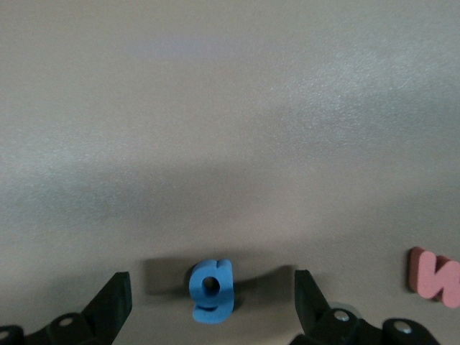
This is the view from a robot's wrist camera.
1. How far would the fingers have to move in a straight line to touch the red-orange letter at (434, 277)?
Measured at the fingertips, my distance to the red-orange letter at (434, 277) is 12.0 cm.
